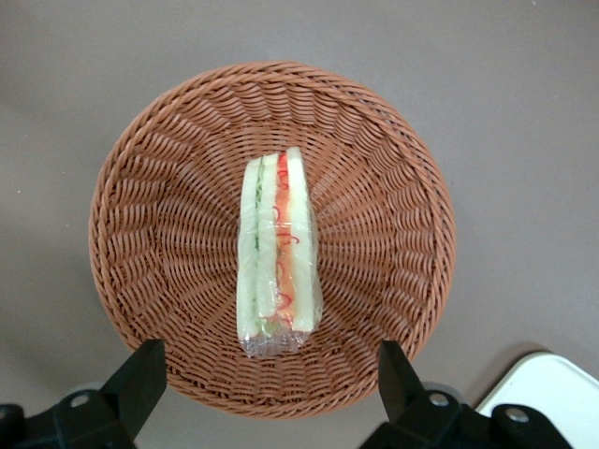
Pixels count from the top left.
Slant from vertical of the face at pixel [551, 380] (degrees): 87
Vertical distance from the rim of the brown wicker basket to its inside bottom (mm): 45
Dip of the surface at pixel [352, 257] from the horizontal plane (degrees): 4
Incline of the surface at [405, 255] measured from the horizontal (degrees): 65
